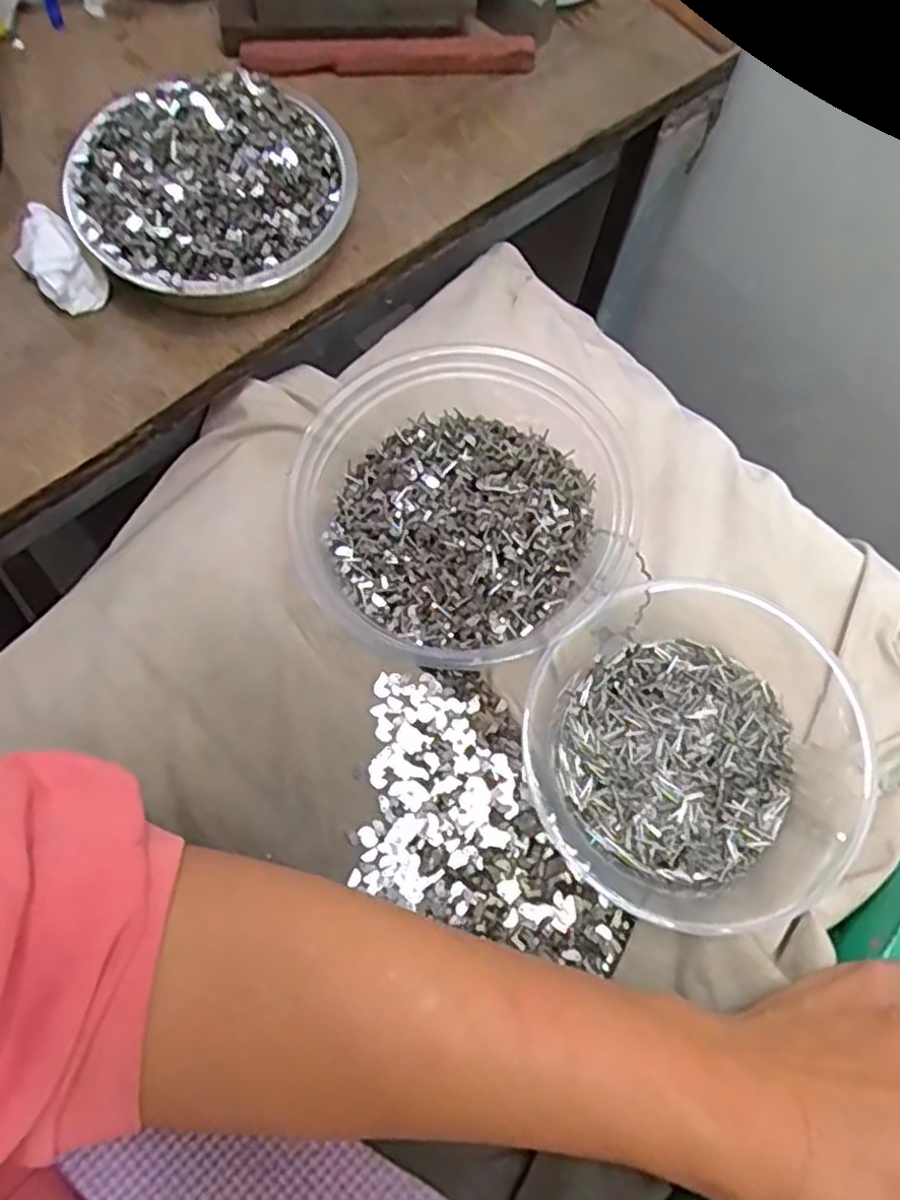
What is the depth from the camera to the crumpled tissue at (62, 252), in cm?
31.7
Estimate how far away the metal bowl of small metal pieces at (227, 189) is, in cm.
33.5
